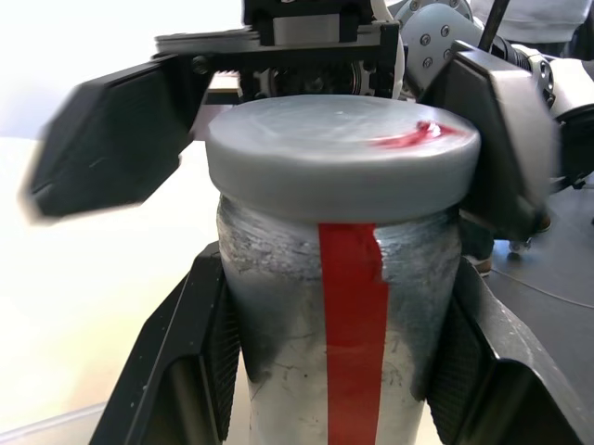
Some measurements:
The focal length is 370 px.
Input: Can you tell how far the spot at pixel (458, 306) is from the camera? (in inches)
Output: Its depth is about 2.6 inches.
Input: Is the jar seen at (338, 334) less than 5 inches from the camera?
Output: yes
Input: What distance is the spot at pixel (479, 294) from the camera at? (in inches)
Output: Looks like 2.6 inches.
Input: Which has the lower depth value, the spot at pixel (225, 427) or the spot at pixel (245, 52)?
Output: The spot at pixel (225, 427) is in front.
